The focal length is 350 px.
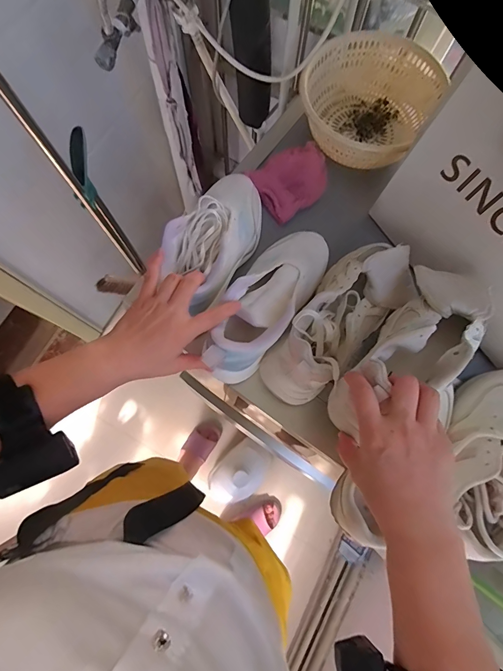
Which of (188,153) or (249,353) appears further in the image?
(188,153)

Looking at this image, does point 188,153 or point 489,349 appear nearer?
point 489,349

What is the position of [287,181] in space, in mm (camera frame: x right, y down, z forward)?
(57, -245, 562)

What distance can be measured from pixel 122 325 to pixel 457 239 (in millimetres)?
441

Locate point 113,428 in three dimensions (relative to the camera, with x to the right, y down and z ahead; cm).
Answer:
(-48.6, 32.7, 124.5)

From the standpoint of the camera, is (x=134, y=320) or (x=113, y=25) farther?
(x=113, y=25)

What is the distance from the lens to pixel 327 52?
553mm

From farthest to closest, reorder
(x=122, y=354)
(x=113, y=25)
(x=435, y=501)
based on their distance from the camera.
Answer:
1. (x=113, y=25)
2. (x=122, y=354)
3. (x=435, y=501)

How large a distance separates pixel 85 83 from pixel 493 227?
33.21 inches

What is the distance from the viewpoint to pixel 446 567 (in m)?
0.27

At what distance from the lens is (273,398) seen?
51.6 centimetres

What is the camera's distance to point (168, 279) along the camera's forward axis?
0.41 meters

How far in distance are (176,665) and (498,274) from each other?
0.51 meters

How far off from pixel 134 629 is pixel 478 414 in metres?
0.44

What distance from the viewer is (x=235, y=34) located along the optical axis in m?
0.55

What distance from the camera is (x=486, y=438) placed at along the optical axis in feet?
1.38

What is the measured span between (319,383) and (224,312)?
0.14 meters

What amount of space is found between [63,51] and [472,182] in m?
0.78

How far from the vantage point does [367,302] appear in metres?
0.48

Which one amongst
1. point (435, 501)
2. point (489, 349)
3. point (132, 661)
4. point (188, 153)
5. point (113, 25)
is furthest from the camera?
point (188, 153)

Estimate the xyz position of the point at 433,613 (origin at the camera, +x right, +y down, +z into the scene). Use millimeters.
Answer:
(130, 199, 253)

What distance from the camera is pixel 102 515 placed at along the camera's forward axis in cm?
36.3

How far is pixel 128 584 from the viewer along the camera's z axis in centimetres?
26.7
